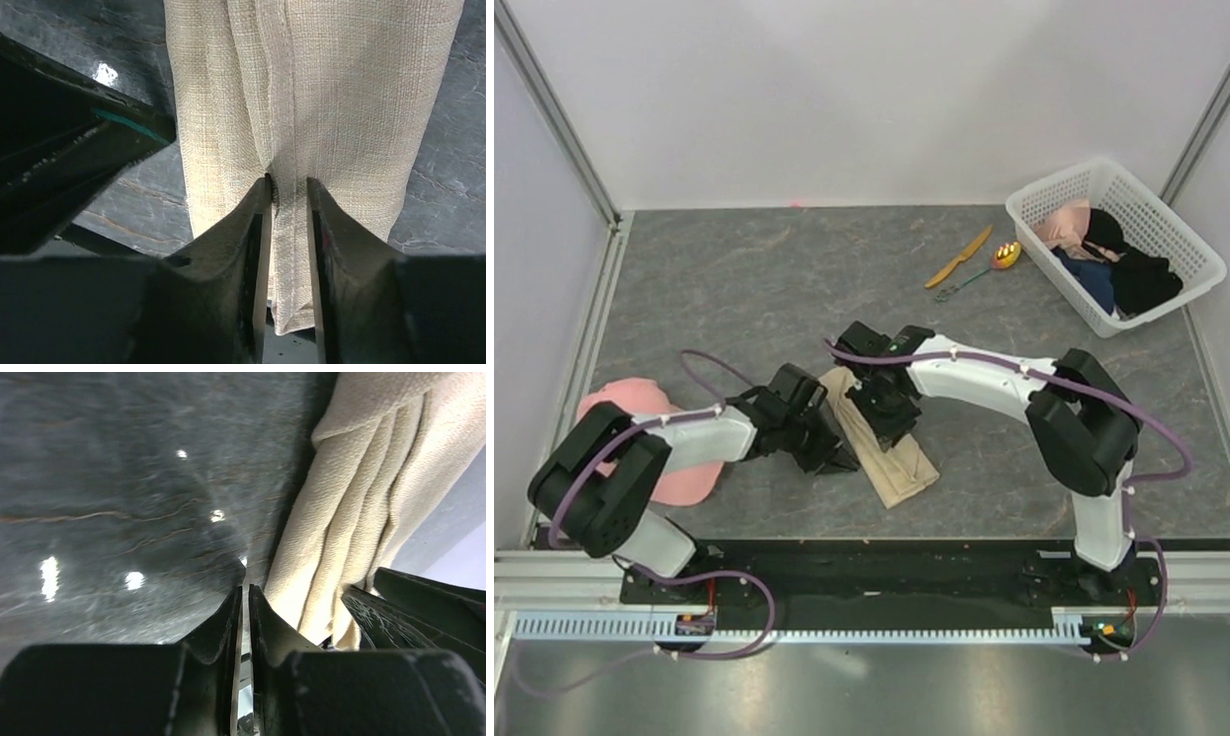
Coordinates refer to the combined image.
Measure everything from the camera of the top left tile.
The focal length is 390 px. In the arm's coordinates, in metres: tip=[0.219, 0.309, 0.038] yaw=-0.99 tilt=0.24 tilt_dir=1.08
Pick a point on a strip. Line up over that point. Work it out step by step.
Strip: pixel (325, 43)
Going straight down, the gripper lands at: (289, 182)
Error right in the picture ≈ 0.012 m
Error up in the picture ≈ 0.054 m
Picture right, in the arm's axes = (cos(yaw), sin(yaw)) = (cos(-0.99), sin(-0.99)) = (0.549, -0.836)
Picture up, in the arm's axes = (-sin(yaw), cos(yaw)) = (0.836, 0.549)
Move = error right × picture right + error up × picture up = 0.012 × (0.549, -0.836) + 0.054 × (0.836, 0.549) = (0.052, 0.020) m
Goal = tip + move = (0.219, 0.309) + (0.052, 0.020) = (0.271, 0.329) m
Length of the move = √(0.052² + 0.020²) = 0.056 m
Lined up before the move (within 0.02 m)? 0.056 ≥ 0.02, so no
